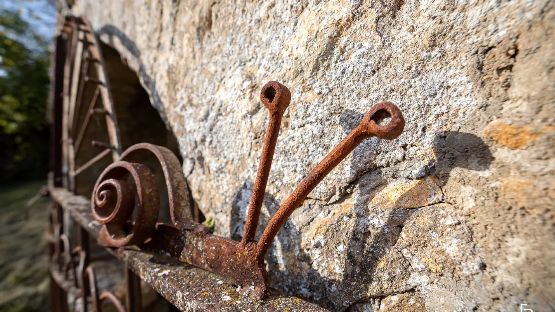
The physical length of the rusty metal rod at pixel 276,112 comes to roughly 92 millimetres.
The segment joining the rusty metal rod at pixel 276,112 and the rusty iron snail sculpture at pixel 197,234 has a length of 104 millimetres.
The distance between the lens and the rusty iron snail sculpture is 229 millimetres.
